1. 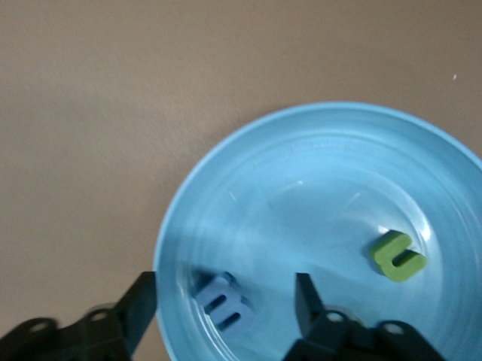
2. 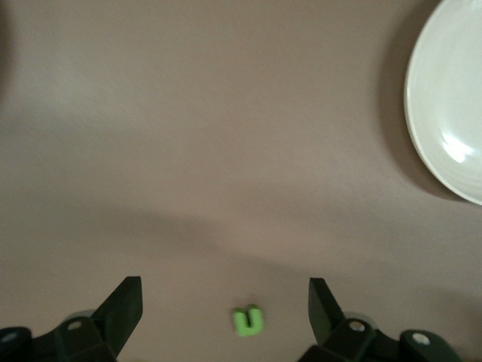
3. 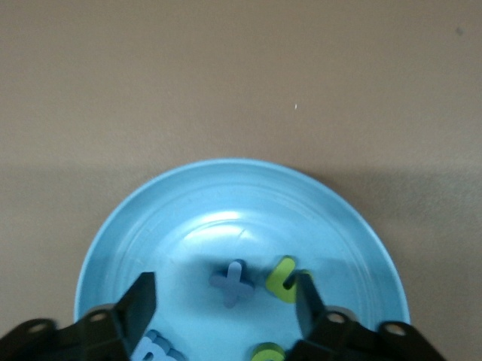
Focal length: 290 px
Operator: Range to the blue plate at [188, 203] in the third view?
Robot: about 18.9cm
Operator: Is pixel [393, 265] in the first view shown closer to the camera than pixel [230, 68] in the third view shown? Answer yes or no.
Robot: yes
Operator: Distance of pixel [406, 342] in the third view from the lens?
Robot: about 9.4cm
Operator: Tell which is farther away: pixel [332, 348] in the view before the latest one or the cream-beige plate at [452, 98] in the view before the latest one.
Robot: the cream-beige plate at [452, 98] in the view before the latest one
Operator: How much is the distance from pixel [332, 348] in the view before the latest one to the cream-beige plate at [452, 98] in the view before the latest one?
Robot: about 24.8cm
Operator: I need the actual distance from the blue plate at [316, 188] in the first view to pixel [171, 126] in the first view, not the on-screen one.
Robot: about 9.9cm
